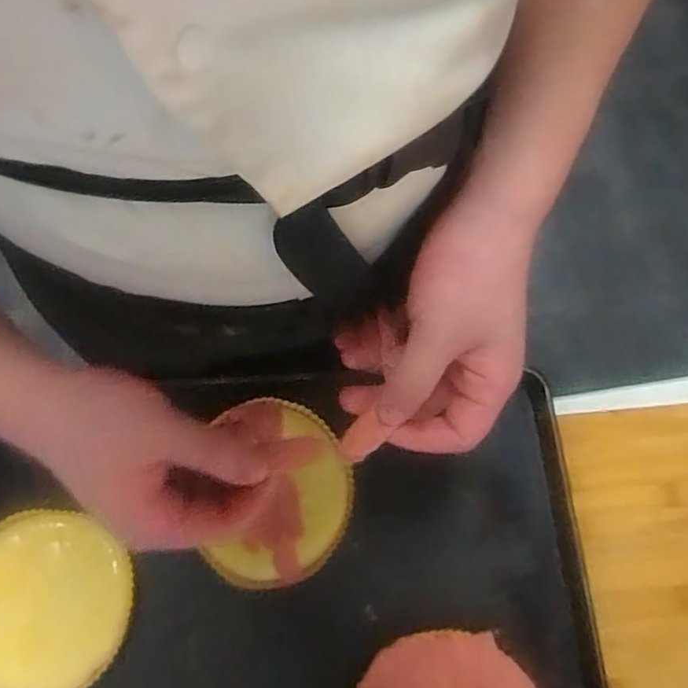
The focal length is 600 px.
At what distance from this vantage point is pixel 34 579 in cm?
52.0

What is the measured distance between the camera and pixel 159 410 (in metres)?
0.333

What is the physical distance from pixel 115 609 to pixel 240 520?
0.262 m

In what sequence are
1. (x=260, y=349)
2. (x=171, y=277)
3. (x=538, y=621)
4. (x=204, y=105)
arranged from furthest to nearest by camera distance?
(x=538, y=621)
(x=260, y=349)
(x=171, y=277)
(x=204, y=105)

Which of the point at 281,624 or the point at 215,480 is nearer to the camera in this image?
the point at 215,480

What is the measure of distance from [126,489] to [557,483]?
402mm

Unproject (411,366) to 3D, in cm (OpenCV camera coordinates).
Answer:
(3.4, 0.9, 33.3)

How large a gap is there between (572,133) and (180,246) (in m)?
0.202

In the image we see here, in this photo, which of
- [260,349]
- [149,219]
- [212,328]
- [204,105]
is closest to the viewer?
[204,105]

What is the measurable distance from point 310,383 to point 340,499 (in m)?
0.104

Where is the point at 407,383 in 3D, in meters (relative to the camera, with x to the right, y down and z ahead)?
(0.032, 0.019, 0.336)

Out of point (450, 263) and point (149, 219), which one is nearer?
point (149, 219)

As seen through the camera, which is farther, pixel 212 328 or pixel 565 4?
pixel 212 328

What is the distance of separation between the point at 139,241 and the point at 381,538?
38.9 centimetres

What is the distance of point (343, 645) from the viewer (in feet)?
1.821

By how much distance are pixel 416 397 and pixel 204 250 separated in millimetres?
139

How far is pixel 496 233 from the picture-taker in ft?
1.004

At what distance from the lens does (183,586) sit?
56.7 cm

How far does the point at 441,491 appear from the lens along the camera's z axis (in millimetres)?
586

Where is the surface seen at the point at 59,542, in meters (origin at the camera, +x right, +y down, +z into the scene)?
(-0.252, 0.169, 0.529)

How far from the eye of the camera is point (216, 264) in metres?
0.296

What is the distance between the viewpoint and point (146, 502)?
1.057ft

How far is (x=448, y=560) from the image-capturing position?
0.568 metres
